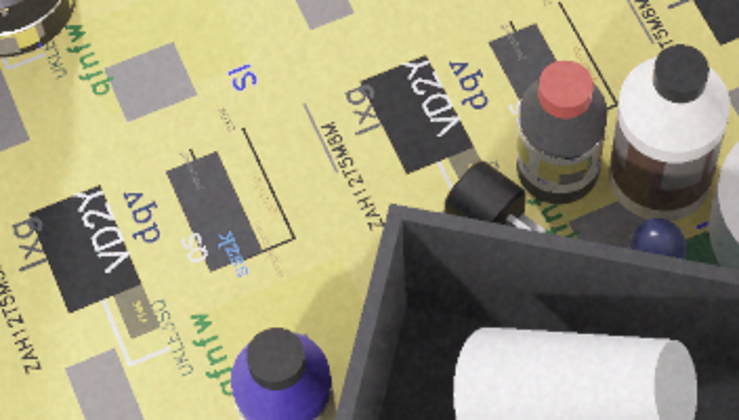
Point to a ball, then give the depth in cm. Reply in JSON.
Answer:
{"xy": [660, 238], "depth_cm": 114.0}

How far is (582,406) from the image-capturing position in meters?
0.997

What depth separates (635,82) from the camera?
1.108m

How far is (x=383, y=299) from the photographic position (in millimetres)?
1043

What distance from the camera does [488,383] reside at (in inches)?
40.27

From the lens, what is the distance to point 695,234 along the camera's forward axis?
1177 millimetres

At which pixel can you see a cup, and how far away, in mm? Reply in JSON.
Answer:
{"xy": [569, 391], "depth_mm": 1000}

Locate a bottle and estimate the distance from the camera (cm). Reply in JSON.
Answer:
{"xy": [668, 135], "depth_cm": 109.5}

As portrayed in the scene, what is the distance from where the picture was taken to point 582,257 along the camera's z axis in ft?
3.430

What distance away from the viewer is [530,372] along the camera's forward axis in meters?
1.013

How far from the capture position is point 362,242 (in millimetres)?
1183
